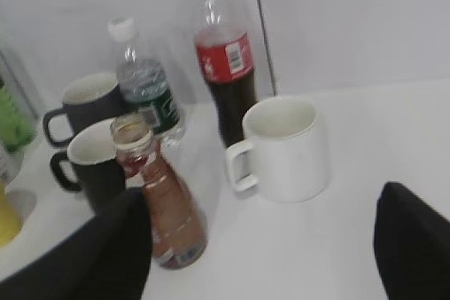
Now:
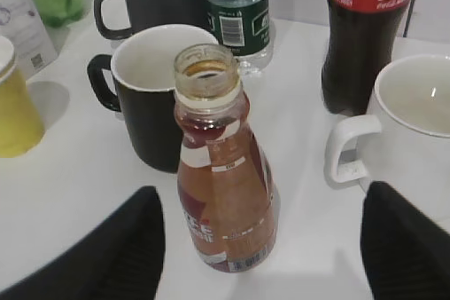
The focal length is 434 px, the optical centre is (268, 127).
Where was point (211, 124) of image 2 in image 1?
[139, 157]
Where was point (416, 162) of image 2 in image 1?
[276, 160]
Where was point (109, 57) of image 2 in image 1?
[64, 151]
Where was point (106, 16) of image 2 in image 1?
[53, 131]
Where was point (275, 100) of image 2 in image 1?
[192, 157]
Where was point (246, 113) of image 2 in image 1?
[159, 148]
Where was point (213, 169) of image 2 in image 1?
[147, 186]
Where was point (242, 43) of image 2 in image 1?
[158, 124]
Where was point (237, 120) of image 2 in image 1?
[154, 151]
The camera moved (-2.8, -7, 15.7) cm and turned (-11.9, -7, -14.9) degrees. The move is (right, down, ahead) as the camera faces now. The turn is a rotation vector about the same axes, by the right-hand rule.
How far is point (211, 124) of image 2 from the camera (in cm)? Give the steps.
Same point in image 1: (139, 157)
Lens distortion: small
Corrected for the turn = (139, 157) rotated by (11.9, 7, 14.9) degrees = (201, 41)
Shift in y = 41 - 124 = -83 px
Pixels from centre = 41 - 127 = -86 px
Depth = (focal length * move down - pixels from centre * move ahead) / shift = (434 * (-7) - (-86) * 15.7) / (-83) = (-3038 - (-1350.2)) / (-83) = -1687.8 / (-83) = 20.3 cm
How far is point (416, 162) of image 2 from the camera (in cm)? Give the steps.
Same point in image 1: (276, 160)
Lens distortion: small
Corrected for the turn = (276, 160) rotated by (11.9, 7, 14.9) degrees = (332, 78)
Shift in x = 332 - 416 = -84 px
Pixels from centre = 332 - 268 = 64 px
Depth = (focal length * move right - pixels from centre * move ahead) / shift = (434 * (-2.8) - 64 * 15.7) / (-84) = (-1215.2 - 1004.8) / (-84) = -2220 / (-84) = 26.4 cm
